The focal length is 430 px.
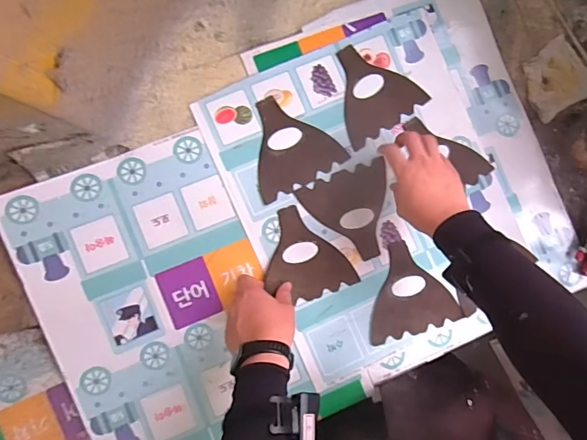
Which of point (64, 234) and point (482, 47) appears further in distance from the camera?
point (64, 234)

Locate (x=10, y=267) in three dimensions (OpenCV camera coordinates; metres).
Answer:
(-0.375, 0.060, 0.687)

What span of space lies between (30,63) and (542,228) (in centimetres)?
66.8

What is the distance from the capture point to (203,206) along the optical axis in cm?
65.5

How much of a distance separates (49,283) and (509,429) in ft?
2.14

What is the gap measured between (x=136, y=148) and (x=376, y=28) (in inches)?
15.34

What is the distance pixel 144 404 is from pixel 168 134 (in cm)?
37.9

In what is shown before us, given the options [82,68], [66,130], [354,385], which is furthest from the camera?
[354,385]

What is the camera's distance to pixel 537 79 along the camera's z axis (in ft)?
1.97

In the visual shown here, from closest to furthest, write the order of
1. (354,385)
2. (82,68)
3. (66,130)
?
(82,68), (66,130), (354,385)

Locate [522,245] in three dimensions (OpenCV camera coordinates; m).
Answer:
(0.355, 0.039, 0.613)

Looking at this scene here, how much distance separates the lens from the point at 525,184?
60.7 centimetres

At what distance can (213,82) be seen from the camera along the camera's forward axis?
64.9cm

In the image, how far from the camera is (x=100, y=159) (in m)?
0.67

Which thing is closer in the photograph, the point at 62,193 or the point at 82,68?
the point at 82,68

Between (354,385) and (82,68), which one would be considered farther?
(354,385)

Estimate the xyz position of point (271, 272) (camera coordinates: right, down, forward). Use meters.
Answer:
(-0.024, 0.073, 0.645)

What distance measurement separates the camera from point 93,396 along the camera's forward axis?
68.1 centimetres

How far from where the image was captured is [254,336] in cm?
53.3

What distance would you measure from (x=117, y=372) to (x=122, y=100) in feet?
1.23

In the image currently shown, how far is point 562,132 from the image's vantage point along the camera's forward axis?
1.921ft

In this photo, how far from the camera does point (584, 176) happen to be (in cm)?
58.6

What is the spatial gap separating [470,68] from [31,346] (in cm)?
75.2
